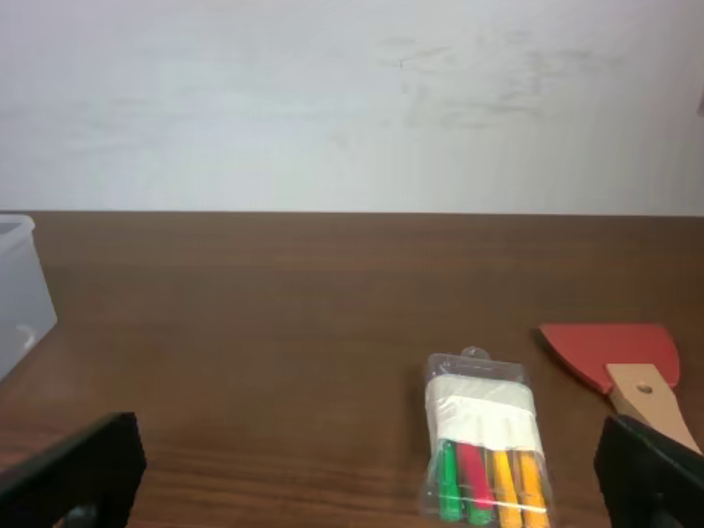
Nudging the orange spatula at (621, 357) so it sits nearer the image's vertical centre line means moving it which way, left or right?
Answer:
Left
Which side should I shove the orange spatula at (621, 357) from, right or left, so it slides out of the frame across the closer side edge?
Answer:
Left
